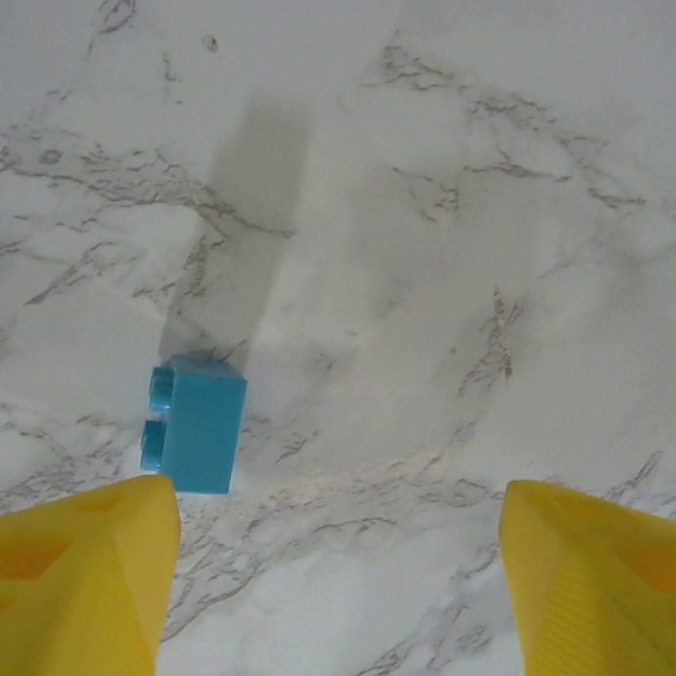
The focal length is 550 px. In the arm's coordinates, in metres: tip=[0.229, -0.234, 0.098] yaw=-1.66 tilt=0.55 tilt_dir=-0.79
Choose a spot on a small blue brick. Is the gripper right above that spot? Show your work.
Small blue brick: pixel (197, 395)
Spot straight below the gripper: (240, 400)
Offset right in the picture: about -0.017 m
Offset up in the picture: about 0.010 m
Picture right, in the arm's axes = (cos(yaw), sin(yaw)) = (cos(-1.66), sin(-1.66)) = (-0.089, -0.996)
Picture up, in the arm's axes = (-sin(yaw), cos(yaw)) = (0.996, -0.089)
Move = offset right * picture right + offset up * picture up = -0.017 * (-0.089, -0.996) + 0.010 * (0.996, -0.089) = (0.011, 0.016) m
New position = tip + move = (0.229, -0.234) + (0.011, 0.016) = (0.240, -0.218) m
Length of the move = sqrt(0.011^2 + 0.016^2) = 0.019 m
Lined up (within 0.02 m)? 0.019 < 0.02, so yes
